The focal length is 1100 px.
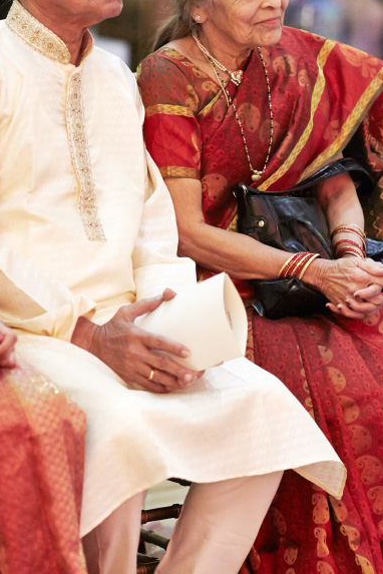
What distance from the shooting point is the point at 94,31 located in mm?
7719

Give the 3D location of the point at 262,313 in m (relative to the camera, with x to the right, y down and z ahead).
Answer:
(0.19, 0.07, 2.95)

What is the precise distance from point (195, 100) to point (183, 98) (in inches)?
1.6

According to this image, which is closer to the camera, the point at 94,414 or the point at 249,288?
the point at 94,414

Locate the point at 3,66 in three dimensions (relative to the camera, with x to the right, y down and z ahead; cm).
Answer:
(-47, -55, 272)

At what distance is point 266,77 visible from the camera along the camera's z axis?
3.18 metres

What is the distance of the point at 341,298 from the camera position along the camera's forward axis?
2914 millimetres

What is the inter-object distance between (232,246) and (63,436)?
0.95m

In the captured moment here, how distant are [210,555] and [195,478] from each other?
0.23 m

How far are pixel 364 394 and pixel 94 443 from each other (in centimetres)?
78

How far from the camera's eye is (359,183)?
337cm

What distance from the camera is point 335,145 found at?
3.24m

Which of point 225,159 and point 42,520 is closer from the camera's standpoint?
point 42,520

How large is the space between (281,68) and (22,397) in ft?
4.82

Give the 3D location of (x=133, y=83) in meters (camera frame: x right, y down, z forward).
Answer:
(-0.16, -0.56, 2.99)

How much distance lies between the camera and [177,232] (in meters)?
2.98

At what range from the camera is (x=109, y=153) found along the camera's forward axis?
2835 mm

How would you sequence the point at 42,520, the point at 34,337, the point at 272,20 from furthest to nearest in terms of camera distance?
1. the point at 272,20
2. the point at 34,337
3. the point at 42,520

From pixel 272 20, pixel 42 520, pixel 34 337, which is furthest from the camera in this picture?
pixel 272 20

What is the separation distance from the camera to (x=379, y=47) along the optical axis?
822cm

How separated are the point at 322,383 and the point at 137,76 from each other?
1.00 meters

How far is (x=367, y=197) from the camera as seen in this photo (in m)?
3.40

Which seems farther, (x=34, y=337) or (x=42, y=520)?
(x=34, y=337)
